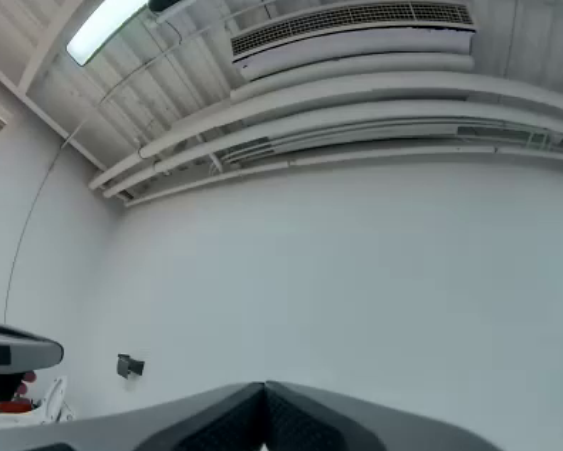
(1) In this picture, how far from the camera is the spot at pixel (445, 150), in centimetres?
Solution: 108.4 cm
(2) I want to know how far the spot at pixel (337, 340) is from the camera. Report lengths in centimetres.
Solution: 78.5 cm
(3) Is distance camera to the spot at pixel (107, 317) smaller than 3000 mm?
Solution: yes
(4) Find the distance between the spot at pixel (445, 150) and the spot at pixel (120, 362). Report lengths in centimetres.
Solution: 229.7 cm
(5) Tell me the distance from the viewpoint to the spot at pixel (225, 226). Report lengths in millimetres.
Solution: 1374 mm
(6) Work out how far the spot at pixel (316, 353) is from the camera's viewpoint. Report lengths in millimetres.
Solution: 779 mm
